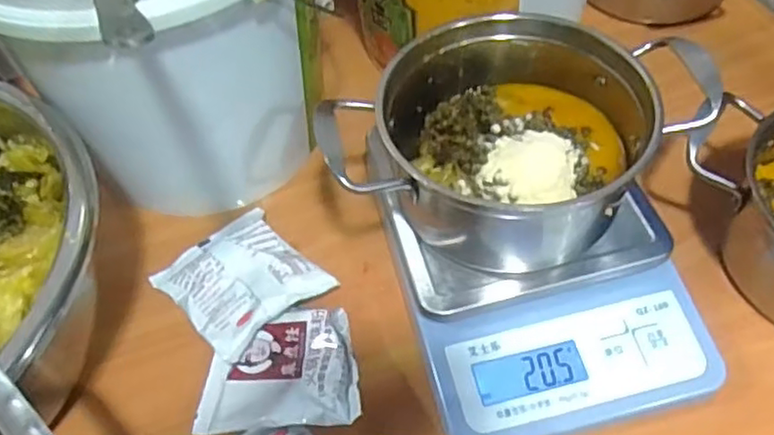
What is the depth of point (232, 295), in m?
0.40
